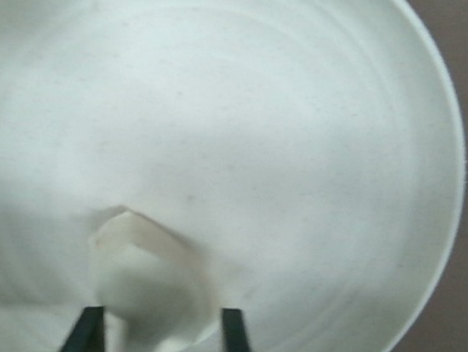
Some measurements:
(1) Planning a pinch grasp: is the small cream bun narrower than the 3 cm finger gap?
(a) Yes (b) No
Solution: b
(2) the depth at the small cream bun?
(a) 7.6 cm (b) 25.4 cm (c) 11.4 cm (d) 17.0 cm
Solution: d
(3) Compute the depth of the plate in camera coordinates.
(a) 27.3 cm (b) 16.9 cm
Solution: b
